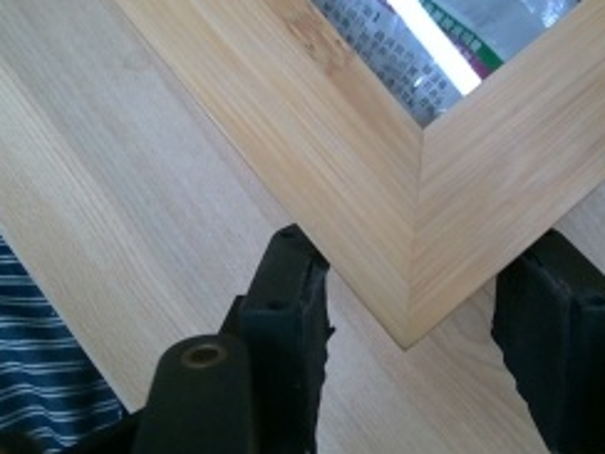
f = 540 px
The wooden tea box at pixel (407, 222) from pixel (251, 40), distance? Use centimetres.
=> 3.8
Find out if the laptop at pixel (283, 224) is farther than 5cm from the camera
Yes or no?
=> Not in this picture
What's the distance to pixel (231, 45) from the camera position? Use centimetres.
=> 8.7
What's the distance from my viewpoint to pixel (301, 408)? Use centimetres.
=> 7.6
